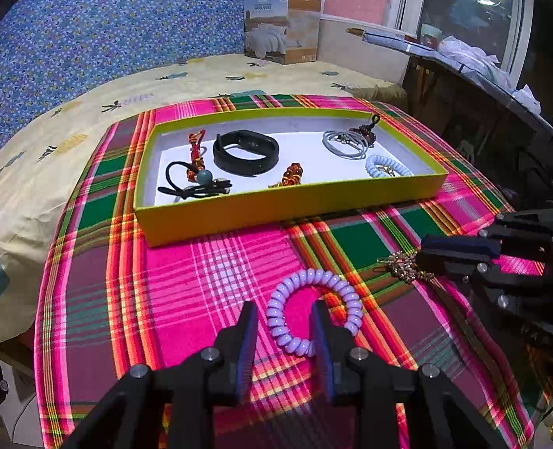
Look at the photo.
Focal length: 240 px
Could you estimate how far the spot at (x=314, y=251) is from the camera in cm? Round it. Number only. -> 16
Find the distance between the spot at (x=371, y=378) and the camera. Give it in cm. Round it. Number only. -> 6
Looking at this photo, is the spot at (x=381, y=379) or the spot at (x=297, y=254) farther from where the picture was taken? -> spot at (x=297, y=254)
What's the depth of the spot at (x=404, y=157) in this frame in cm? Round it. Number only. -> 26
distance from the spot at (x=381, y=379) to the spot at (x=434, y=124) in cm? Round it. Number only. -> 139
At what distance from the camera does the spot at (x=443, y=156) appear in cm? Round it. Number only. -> 31
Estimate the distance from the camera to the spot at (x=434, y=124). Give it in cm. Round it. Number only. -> 101
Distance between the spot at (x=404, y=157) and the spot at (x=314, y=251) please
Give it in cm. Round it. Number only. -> 19
